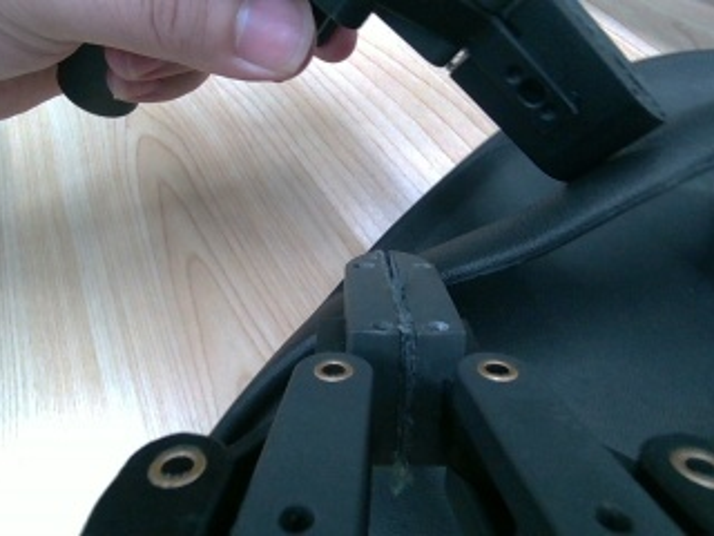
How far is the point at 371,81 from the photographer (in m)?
0.228

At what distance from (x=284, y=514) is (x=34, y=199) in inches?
9.67

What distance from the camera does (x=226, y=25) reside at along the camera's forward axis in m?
0.091

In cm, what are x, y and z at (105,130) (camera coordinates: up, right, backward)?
(7.2, -13.2, -25.0)

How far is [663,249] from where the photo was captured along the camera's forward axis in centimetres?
14.1

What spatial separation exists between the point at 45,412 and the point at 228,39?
149mm

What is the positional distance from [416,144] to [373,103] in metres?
0.034

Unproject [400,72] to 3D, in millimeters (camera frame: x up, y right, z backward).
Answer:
(91, 20, -227)

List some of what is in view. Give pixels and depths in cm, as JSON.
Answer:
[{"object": "flip-flop", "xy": [657, 336], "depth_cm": 12.2}]

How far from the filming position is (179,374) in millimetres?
166

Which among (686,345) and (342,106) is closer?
(686,345)

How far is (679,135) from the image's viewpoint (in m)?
0.088

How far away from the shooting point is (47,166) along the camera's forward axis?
0.244 m

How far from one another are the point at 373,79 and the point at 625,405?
0.578 feet

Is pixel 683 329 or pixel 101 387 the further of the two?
pixel 101 387

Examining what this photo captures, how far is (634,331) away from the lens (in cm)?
12.4

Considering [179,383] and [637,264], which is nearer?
[637,264]

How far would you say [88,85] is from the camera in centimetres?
13.6
